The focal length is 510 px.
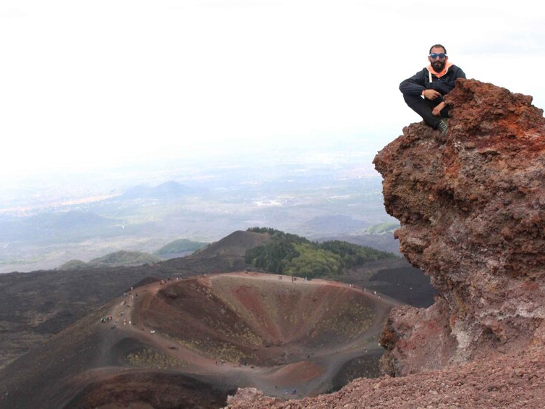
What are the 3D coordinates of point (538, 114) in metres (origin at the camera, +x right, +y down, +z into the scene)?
(4.74, -1.61, 9.06)

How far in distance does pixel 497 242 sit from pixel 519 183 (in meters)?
1.08

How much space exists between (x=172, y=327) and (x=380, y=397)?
30708mm

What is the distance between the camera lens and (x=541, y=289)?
27.2 feet

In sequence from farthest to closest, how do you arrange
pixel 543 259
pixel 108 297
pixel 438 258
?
pixel 108 297 > pixel 438 258 > pixel 543 259

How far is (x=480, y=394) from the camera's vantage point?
627 cm

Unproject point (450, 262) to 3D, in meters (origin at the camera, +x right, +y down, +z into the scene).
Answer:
(3.46, 1.12, 9.90)

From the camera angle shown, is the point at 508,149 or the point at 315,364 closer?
the point at 508,149

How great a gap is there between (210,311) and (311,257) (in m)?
28.1

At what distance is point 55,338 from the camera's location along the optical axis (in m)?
36.1

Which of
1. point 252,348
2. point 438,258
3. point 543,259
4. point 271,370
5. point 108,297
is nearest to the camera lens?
point 543,259

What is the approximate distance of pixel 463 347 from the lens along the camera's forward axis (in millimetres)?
9583

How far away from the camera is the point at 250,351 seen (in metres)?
36.0

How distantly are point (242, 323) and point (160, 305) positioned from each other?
258 inches

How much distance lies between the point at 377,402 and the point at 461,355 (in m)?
3.19

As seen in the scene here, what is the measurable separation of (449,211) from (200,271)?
2315 inches

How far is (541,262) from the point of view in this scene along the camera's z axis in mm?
8368

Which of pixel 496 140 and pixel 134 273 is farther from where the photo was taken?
pixel 134 273

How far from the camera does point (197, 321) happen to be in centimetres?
3871

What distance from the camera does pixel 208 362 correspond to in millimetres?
32060

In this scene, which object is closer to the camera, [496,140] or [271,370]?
[496,140]

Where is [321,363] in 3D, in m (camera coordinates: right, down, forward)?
(3.07, 9.93, 31.91)

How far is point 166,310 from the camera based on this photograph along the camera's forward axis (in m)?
38.3
